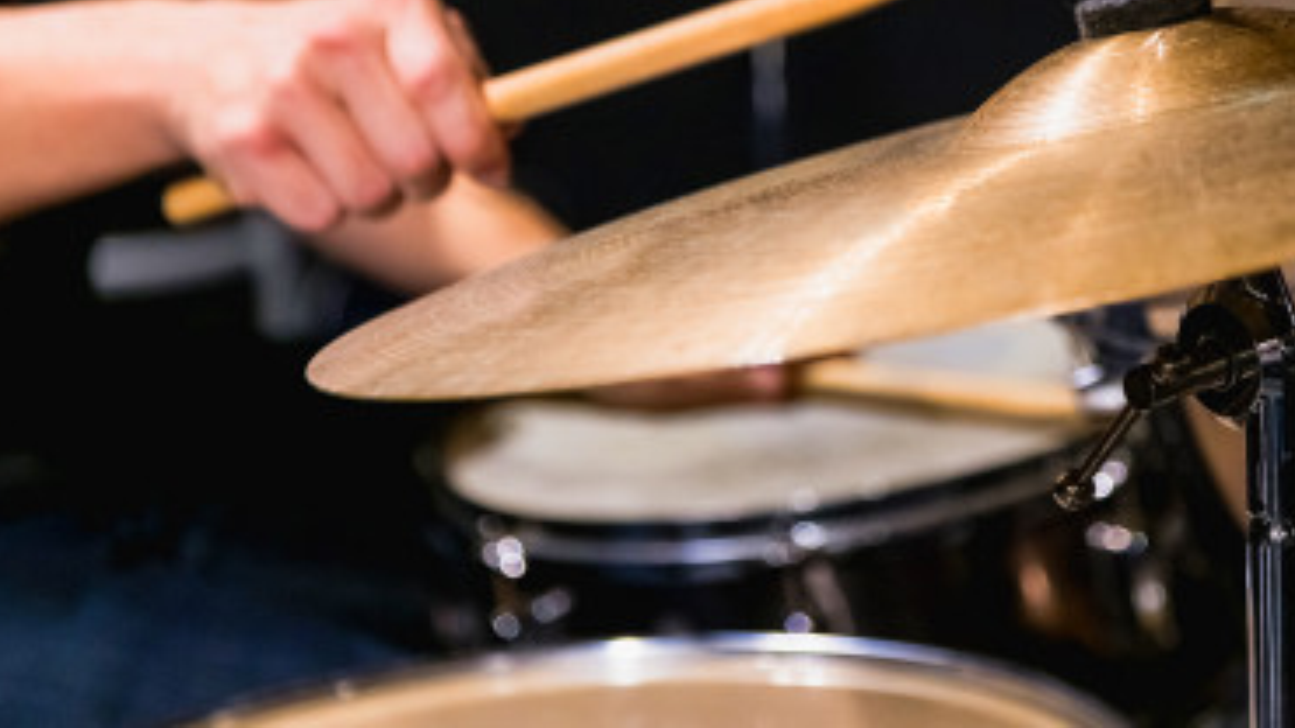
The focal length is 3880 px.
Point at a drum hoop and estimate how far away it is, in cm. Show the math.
Location: (782, 530)
Endpoints: (488, 537), (1048, 495)
Apparent size = √((1048 − 488)² + (537 − 495)²) = 562 px
Real size ≈ 28.9 cm
Distance = focal length × real size ÷ apparent size = 3880 × 28.9 ÷ 562 = 199.5 cm
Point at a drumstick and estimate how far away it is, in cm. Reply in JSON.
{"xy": [698, 40], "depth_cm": 165.8}
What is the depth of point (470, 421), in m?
2.22
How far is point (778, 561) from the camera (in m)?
1.99
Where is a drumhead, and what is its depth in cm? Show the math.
Location: (750, 442)
Endpoints: (449, 484), (1065, 386)
Apparent size = √((1065 − 449)² + (484 − 386)²) = 624 px
Real size ≈ 34.3 cm
Distance = focal length × real size ÷ apparent size = 3880 × 34.3 ÷ 624 = 213.3 cm
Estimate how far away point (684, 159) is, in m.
3.11
